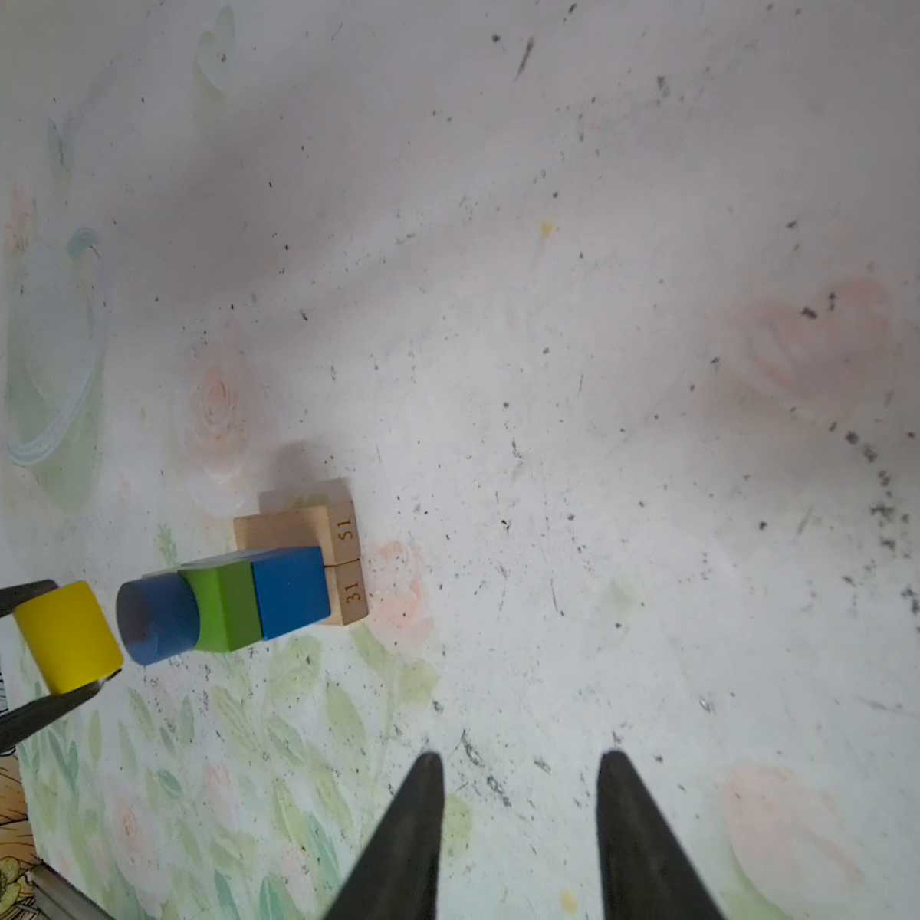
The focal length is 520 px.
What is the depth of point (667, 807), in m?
0.167
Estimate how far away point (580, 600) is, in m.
0.176
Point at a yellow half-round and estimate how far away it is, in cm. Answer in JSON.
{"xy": [68, 637], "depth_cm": 16.4}
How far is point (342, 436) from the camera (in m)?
0.231
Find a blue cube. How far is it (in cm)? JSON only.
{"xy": [290, 593], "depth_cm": 21.1}
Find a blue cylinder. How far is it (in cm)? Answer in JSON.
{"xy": [156, 618], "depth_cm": 18.5}
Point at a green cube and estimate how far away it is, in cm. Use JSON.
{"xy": [224, 606], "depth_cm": 19.0}
